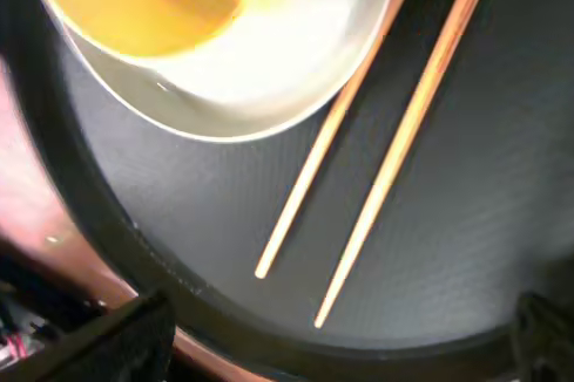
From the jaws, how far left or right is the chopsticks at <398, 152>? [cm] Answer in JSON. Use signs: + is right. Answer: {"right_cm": 2.8}
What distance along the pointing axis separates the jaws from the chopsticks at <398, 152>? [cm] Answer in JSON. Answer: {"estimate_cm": 10.7}
